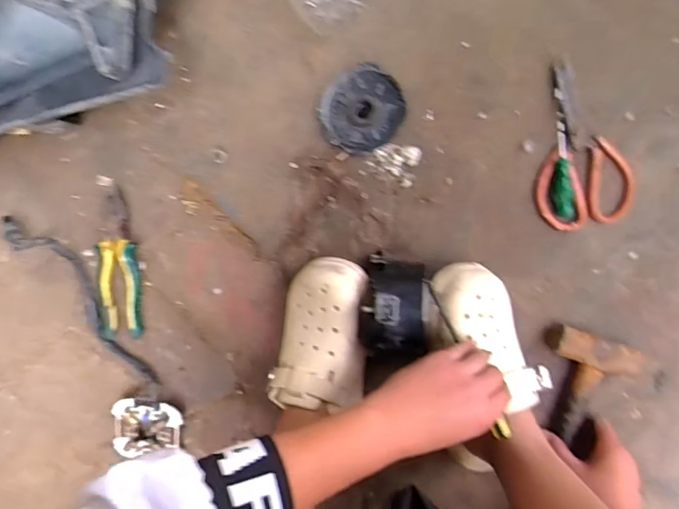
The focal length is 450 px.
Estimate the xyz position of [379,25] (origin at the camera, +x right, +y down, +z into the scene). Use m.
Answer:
(0.050, -0.281, 0.552)

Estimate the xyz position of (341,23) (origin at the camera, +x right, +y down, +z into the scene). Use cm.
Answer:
(0.3, -27.5, 54.0)

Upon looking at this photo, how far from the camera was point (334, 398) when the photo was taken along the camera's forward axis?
49.7 centimetres

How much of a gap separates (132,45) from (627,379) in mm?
682

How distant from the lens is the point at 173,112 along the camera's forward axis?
1.901ft

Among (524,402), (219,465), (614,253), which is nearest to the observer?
(219,465)

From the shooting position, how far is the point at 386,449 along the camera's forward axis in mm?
356

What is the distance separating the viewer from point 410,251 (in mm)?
561

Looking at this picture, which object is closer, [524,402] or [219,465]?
[219,465]

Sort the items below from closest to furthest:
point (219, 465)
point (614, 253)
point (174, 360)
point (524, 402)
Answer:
point (219, 465) → point (524, 402) → point (614, 253) → point (174, 360)

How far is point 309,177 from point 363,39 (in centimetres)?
18.0

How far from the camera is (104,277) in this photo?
586 millimetres

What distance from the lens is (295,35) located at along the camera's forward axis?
54.7 centimetres

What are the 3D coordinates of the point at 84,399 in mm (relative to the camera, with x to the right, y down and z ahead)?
(-340, 194, 621)

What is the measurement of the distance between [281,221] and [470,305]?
255 millimetres

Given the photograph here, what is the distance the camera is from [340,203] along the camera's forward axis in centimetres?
56.5

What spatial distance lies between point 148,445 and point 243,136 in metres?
0.415

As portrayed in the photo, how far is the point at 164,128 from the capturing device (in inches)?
23.00

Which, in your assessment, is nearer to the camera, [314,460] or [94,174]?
[314,460]

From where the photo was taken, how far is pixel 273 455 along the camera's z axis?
0.330 metres

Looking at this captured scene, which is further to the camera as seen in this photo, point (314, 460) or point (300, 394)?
point (300, 394)

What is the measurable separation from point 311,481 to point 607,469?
36.2cm

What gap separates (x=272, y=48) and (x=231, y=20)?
0.200 feet
